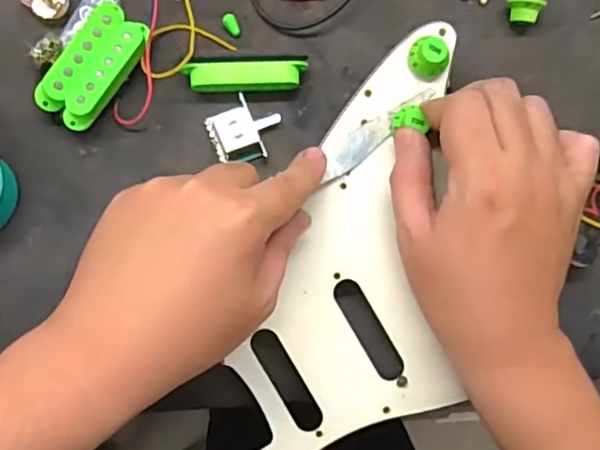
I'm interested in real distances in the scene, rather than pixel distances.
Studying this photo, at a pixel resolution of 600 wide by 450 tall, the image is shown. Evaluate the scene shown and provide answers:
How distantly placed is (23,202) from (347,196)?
8.16 inches

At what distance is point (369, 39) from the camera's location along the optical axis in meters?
0.41

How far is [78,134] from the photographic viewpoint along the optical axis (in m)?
0.37

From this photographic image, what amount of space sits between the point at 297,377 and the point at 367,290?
6.9cm

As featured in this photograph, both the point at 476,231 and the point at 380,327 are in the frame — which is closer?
the point at 476,231

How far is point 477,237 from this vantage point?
0.29 meters

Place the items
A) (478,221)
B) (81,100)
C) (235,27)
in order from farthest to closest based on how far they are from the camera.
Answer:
(235,27) > (81,100) > (478,221)

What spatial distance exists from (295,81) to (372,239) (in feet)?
0.38

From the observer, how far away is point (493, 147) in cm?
29.3

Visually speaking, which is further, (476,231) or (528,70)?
(528,70)

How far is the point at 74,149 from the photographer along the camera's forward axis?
14.56 inches

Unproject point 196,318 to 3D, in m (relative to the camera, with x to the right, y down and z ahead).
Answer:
(-0.048, 0.043, 0.257)

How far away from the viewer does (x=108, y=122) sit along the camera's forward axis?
14.80 inches

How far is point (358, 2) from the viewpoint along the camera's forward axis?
40.9 cm

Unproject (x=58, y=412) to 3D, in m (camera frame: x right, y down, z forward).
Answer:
(-0.104, 0.081, 0.239)

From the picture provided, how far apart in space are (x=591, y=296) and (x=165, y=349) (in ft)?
0.93

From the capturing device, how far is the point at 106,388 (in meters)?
0.24

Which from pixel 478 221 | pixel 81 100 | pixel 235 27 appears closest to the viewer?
pixel 478 221

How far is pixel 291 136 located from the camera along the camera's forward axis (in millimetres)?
383

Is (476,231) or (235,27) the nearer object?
(476,231)

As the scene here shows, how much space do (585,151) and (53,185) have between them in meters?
0.32

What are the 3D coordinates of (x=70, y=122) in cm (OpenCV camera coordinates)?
(-14.4, -6.4, 35.9)

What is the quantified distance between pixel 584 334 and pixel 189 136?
0.29 m
